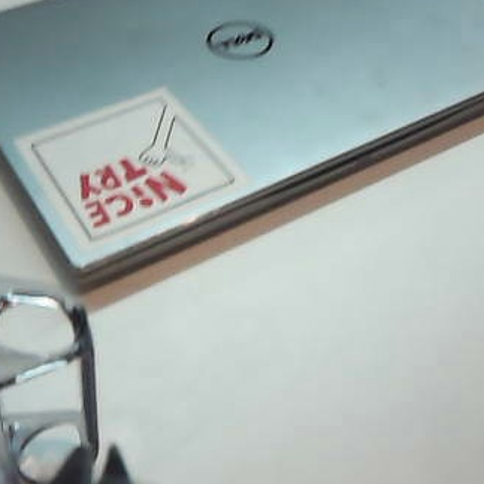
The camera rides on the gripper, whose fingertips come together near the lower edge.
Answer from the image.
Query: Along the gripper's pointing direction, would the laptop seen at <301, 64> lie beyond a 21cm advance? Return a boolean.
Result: true
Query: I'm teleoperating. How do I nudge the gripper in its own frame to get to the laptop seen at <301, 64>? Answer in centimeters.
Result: Go 8.5cm to the right, 4.1cm down and 31.5cm forward.
